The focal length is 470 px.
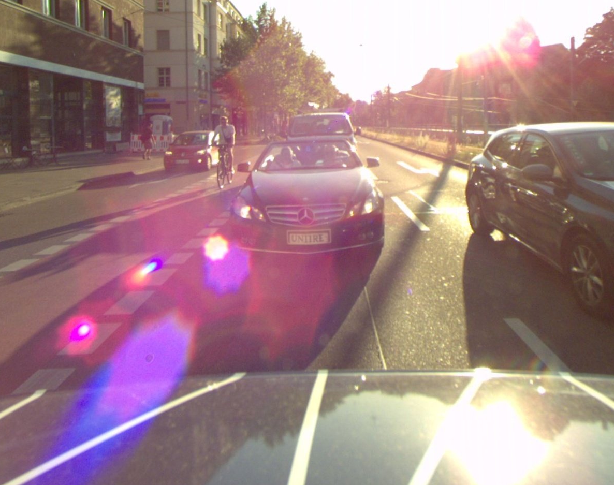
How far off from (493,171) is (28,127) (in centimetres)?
1916

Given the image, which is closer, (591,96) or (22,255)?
(22,255)

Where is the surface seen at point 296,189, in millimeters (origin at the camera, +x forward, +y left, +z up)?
(5631, 111, 652)

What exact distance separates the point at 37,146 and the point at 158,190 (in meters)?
9.48

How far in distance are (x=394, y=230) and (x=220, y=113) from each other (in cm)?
4706

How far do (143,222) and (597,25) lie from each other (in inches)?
2888

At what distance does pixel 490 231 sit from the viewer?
18.4 feet

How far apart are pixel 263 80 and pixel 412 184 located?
29.2m

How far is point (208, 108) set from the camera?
45475mm

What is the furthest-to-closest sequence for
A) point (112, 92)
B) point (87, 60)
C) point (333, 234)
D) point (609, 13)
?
1. point (609, 13)
2. point (112, 92)
3. point (87, 60)
4. point (333, 234)

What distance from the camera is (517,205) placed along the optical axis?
464 cm

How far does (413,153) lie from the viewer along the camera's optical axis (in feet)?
72.9

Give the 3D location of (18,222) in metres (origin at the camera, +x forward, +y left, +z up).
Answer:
(9.57, 5.61, 0.46)

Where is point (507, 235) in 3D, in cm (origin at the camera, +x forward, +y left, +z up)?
(504, -214, 9)

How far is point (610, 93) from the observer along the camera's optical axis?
61294 millimetres

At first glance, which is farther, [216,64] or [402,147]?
[216,64]

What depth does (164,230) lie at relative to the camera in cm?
802

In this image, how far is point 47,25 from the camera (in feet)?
62.1

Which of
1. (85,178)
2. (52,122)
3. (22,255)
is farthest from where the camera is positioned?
(52,122)

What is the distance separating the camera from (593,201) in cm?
373

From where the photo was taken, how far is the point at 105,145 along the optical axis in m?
25.1

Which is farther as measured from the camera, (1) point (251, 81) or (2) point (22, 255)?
(1) point (251, 81)

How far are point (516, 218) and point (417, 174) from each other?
10080mm
